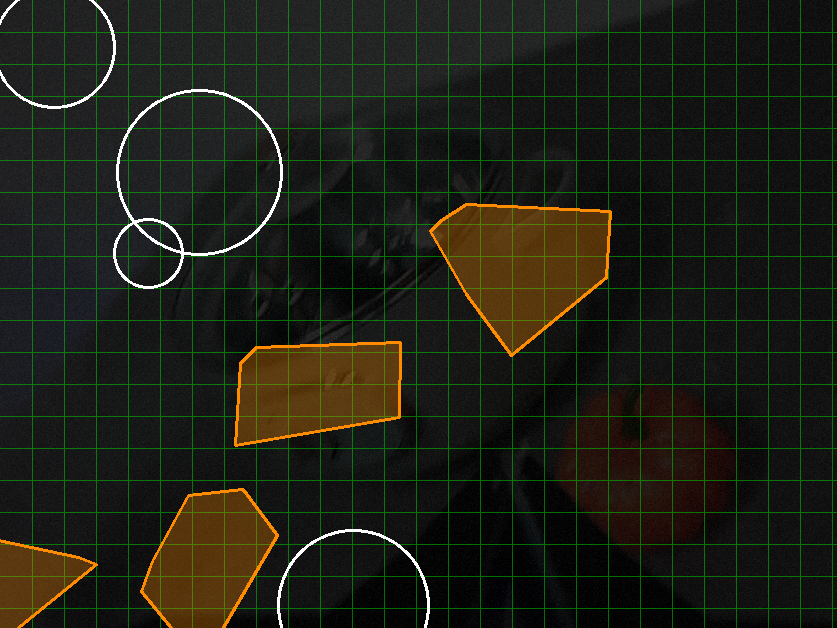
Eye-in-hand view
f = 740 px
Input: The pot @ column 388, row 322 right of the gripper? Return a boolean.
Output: false
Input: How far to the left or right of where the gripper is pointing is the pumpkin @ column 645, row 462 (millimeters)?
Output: right by 62 millimetres
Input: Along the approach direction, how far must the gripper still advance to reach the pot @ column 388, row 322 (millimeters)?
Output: roughly 231 millimetres
